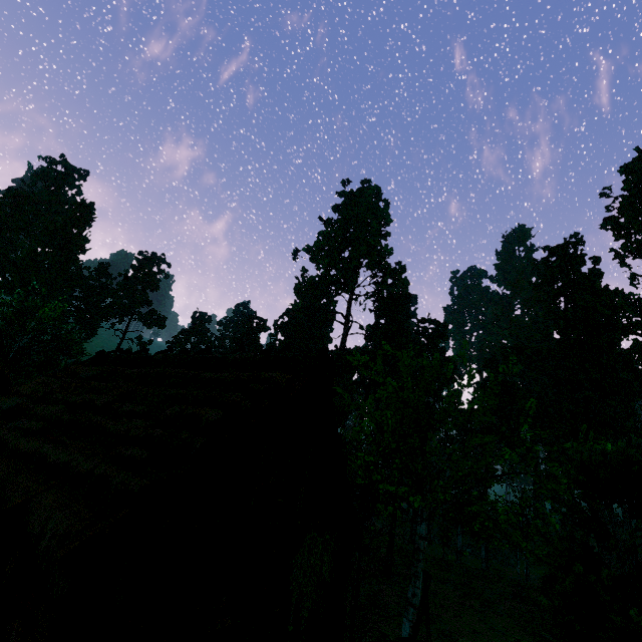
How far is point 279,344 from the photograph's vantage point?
6097cm

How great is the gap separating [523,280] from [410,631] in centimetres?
7959

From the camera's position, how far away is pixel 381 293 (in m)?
52.8

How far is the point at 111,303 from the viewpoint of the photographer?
173 feet

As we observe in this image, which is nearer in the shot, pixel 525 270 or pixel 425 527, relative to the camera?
pixel 425 527

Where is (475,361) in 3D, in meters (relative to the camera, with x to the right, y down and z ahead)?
(33.98, 8.91, 70.38)

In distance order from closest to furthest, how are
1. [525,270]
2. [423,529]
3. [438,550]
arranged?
[423,529] < [438,550] < [525,270]

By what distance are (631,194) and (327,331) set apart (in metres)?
46.0

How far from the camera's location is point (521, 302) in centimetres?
7131

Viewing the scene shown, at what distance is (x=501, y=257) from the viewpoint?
79.4m

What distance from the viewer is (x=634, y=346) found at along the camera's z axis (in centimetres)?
3136

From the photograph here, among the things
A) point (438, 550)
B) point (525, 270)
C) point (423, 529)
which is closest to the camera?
point (423, 529)

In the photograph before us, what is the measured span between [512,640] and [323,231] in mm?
50910

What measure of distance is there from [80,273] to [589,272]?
74879 millimetres

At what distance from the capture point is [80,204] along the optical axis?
53.7 meters

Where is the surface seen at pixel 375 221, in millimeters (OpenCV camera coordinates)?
(8356, -15255, 49062)

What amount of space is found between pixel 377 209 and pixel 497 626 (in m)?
48.9

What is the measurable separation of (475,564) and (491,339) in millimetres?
43969

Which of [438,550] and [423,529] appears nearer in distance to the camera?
[423,529]

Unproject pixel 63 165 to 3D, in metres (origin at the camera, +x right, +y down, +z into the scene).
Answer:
(-48.87, -29.63, 60.97)

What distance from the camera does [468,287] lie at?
79.9 meters

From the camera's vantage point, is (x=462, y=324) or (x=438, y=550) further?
(x=462, y=324)

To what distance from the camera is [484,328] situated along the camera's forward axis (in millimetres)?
72562
